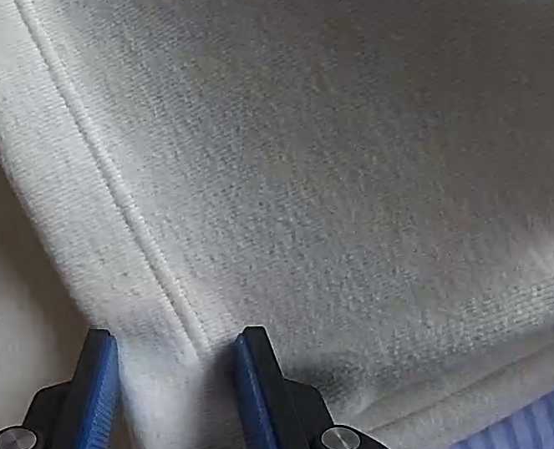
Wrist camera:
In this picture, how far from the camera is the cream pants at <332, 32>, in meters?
0.118
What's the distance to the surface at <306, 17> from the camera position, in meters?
0.119
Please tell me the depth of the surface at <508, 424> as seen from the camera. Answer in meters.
0.120
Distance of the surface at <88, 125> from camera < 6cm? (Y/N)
N
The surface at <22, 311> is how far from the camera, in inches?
5.3
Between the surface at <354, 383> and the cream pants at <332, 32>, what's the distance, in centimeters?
8.3
